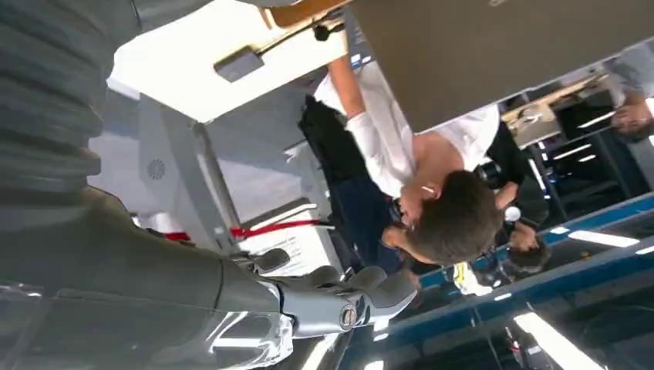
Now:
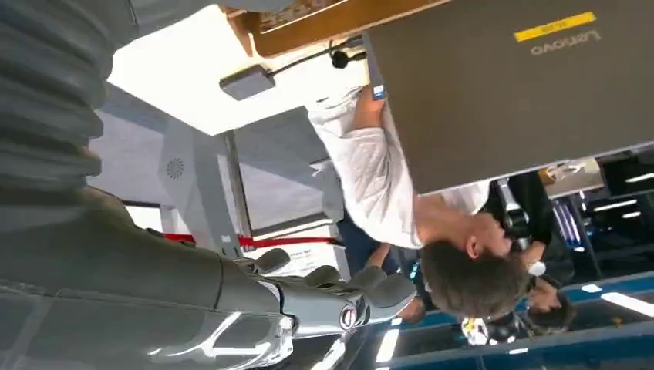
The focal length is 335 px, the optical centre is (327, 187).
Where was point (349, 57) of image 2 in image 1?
[329, 29]
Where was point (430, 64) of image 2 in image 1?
[408, 24]
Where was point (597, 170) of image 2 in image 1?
[552, 118]
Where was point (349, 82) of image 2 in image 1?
[328, 55]
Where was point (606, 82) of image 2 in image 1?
[551, 21]
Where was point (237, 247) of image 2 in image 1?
[230, 237]
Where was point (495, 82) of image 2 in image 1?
[464, 32]
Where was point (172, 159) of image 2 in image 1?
[151, 160]
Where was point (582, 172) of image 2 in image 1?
[540, 121]
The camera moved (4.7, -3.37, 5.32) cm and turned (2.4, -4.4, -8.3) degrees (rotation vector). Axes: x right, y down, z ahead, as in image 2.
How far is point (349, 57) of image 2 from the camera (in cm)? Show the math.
In image 1: (329, 29)
Lens distortion: small
Corrected for the turn = (329, 29) rotated by (-2.4, 4.4, 8.3) degrees = (376, 49)
Shift in x = 376 − 349 = 27 px
Pixels from centre = 376 − 327 = 49 px
Depth = (focal length × move right − pixels from centre × move ahead) / shift = (335 × 4.7 − 49 × 5.32) / 27 = (1574.5 − 260.68) / 27 = 1313.82 / 27 = 48.7 cm
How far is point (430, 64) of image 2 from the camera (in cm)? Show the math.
In image 1: (408, 24)
Lens distortion: small
Corrected for the turn = (408, 24) rotated by (-2.4, 4.4, 8.3) degrees = (456, 52)
Shift in x = 456 − 430 = 26 px
Pixels from centre = 456 − 327 = 129 px
Depth = (focal length × move right − pixels from centre × move ahead) / shift = (335 × 4.7 − 129 × 5.32) / 26 = (1574.5 − 686.28) / 26 = 888.22 / 26 = 34.2 cm
